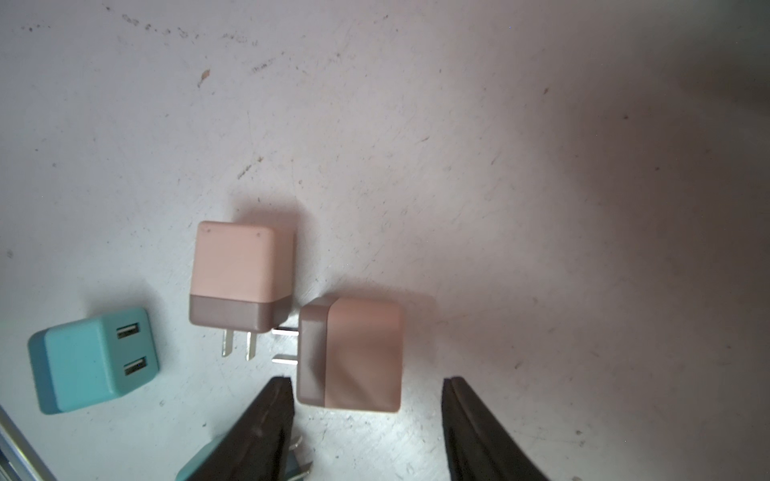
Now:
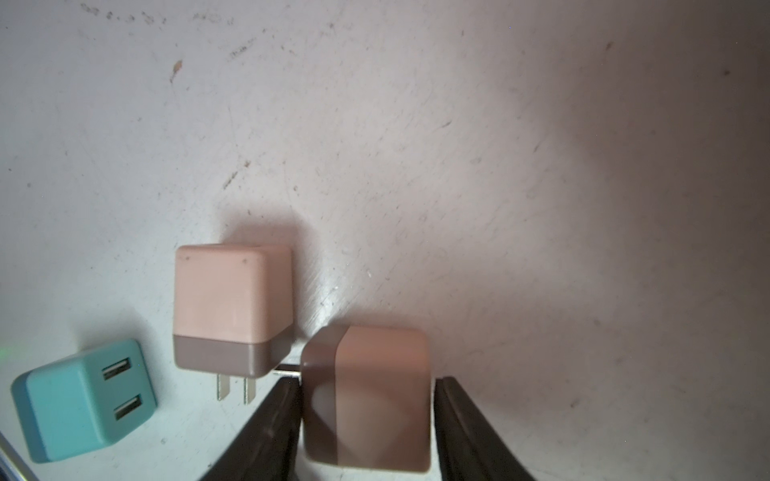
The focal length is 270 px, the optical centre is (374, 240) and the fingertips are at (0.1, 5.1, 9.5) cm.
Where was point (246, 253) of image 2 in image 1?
[259, 228]
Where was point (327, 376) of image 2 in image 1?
[319, 335]
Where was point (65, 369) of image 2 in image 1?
[84, 326]
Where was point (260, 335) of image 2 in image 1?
[266, 297]
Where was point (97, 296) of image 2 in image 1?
[110, 267]
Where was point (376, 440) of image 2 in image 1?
[357, 386]
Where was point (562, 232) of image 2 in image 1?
[510, 228]
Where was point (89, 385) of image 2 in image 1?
[105, 340]
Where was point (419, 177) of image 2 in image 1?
[402, 179]
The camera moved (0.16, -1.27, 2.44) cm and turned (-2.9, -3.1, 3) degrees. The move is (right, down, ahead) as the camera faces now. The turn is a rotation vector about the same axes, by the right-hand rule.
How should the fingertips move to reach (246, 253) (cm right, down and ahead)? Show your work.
Same point in image 1: (259, 228)
Lens distortion: small
Without the rotation = (259, 228) rotated by (2.9, 3.1, -3) degrees = (275, 220)
Parallax in y = 220 - 253 = -33 px
Pixels from centre = 220 - 240 = -20 px
Depth = (focal length × move down - pixels from centre × move ahead) / parallax = (270 × (-1.27) - (-20) × 2.44) / (-33) = (-342.9 - (-48.8)) / (-33) = -294.1 / (-33) = 8.9 cm
Right of the camera = (x - centre x) × depth / focal length = (246 - 374) × 8.9 / 270 = -4.2 cm
Down from the camera = (y - centre y) × depth / focal length = (253 - 240) × 8.9 / 270 = 0.4 cm
Offset = (right, down, depth) - fingertips = (-4.2, 0.4, 8.9) - (0.1, 5.1, 9.5) = (-4.3, -4.7, -0.6) cm
Would closing now pinch that exact spot? no
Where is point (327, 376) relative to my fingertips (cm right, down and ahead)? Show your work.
Same point in image 1: (319, 335)
Lens distortion: small
Without the rotation = (319, 335) rotated by (2.9, 3.1, -3) degrees = (339, 321)
Parallax in y = 321 - 376 = -55 px
Pixels from centre = 321 - 240 = 81 px
Depth = (focal length × move down - pixels from centre × move ahead) / parallax = (270 × (-1.27) - 81 × 2.44) / (-55) = (-342.9 - 197.64) / (-55) = -540.54 / (-55) = 9.8 cm
Right of the camera ≈ -1.7 cm
Down from the camera ≈ 4.6 cm
Offset = (right, down, depth) - fingertips = (-1.7, 4.6, 9.8) - (0.1, 5.1, 9.5) = (-1.8, -0.5, 0.3) cm
Would closing now pinch that exact spot? yes
